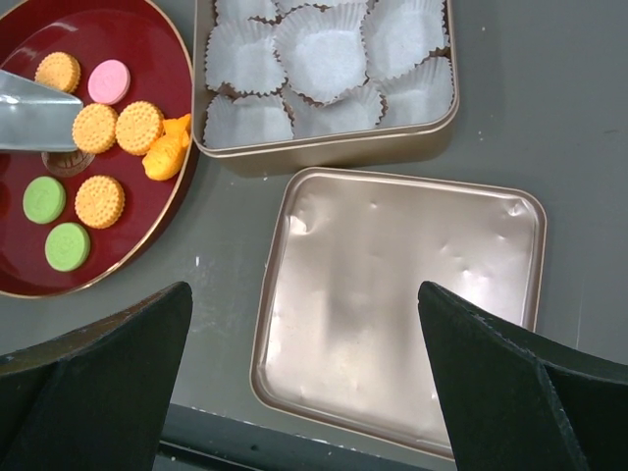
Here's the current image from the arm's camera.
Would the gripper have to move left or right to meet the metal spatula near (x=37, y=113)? left
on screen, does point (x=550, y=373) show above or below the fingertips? below
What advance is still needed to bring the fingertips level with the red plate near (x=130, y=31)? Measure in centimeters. 31.1
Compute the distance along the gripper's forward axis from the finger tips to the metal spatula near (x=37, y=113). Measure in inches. 9.7
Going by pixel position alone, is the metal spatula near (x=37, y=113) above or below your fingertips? above
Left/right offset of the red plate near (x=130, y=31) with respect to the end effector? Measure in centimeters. 17.4 left
